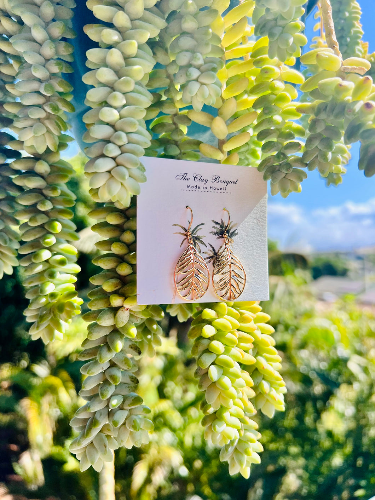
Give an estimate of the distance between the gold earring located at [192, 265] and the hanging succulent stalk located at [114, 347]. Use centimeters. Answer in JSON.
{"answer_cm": 7.0}
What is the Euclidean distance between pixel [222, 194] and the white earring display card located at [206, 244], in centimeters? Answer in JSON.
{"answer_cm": 3.7}
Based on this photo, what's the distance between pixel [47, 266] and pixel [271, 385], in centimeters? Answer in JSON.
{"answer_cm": 18.9}
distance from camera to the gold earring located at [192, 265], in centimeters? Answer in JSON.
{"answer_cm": 26.1}
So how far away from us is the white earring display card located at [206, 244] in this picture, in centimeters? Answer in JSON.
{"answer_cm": 27.4}
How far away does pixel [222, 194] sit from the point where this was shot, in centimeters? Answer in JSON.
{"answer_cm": 28.1}
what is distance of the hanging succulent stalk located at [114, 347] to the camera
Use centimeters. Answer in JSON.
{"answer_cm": 24.4}
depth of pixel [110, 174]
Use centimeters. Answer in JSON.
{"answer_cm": 22.6}
